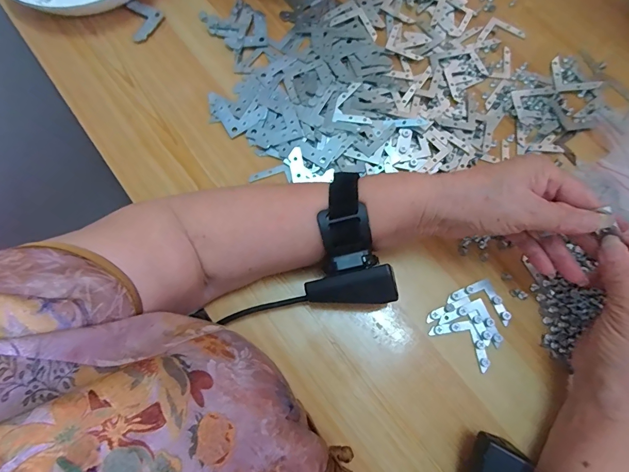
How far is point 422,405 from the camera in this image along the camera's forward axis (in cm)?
30.0

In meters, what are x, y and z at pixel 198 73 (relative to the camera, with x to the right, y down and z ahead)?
(-0.129, -0.180, 0.410)

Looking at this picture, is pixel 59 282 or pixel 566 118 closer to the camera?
pixel 59 282

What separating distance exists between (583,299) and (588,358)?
0.249 ft

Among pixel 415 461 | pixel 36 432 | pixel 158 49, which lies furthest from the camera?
pixel 158 49

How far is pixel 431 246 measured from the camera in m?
0.33

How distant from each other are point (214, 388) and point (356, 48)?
36.9 centimetres

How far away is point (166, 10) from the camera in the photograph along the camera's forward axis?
43.6 centimetres

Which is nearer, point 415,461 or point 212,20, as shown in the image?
point 415,461

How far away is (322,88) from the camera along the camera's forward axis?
380 millimetres

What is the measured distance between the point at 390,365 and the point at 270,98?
11.15 inches

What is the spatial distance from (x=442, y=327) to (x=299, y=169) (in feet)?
0.64

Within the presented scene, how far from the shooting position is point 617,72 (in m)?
0.39

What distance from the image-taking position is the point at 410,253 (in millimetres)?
331

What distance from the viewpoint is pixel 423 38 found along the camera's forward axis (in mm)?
409

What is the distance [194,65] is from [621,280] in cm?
44.0

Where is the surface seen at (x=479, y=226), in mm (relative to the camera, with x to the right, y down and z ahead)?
(115, -6, 257)

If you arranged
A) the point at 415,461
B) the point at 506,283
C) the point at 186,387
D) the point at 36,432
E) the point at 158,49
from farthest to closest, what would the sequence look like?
1. the point at 158,49
2. the point at 506,283
3. the point at 415,461
4. the point at 186,387
5. the point at 36,432

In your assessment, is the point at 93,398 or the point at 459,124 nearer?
the point at 93,398

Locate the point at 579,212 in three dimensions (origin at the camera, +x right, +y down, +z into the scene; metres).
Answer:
(0.181, -0.016, 0.253)

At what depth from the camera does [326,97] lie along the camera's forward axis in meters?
0.38

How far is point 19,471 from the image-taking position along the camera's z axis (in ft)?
0.38

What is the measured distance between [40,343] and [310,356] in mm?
208
